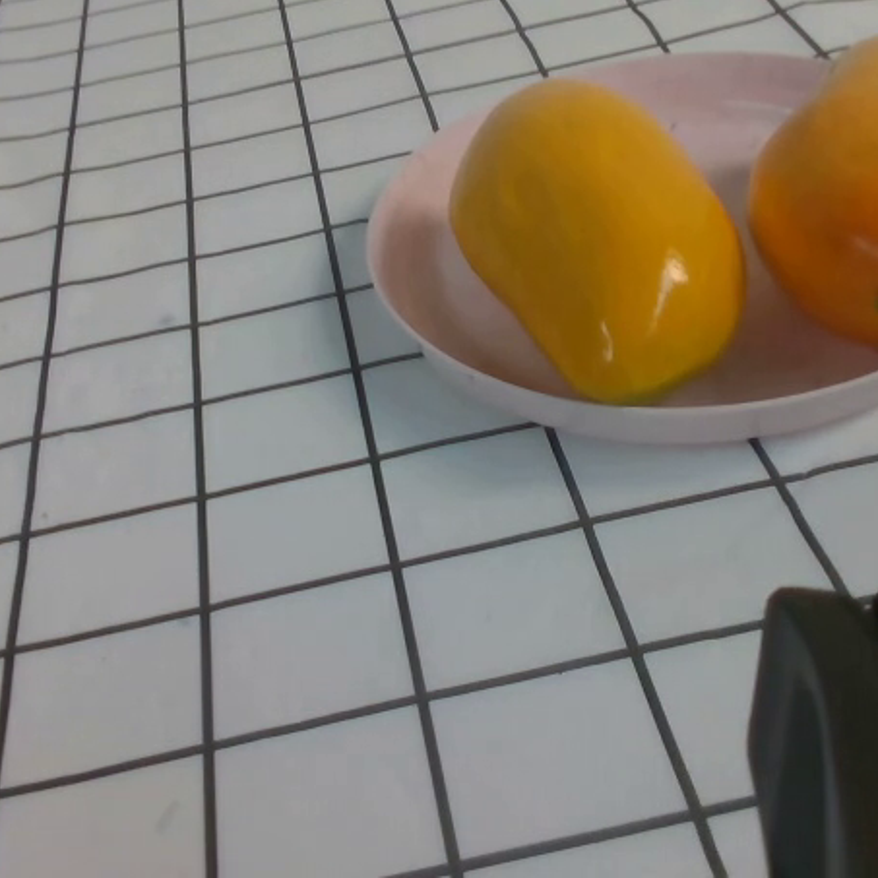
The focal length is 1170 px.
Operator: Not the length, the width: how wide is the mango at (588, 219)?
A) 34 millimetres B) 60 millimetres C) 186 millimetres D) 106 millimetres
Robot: B) 60 millimetres
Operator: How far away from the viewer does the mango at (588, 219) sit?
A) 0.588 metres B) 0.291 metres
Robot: B) 0.291 metres
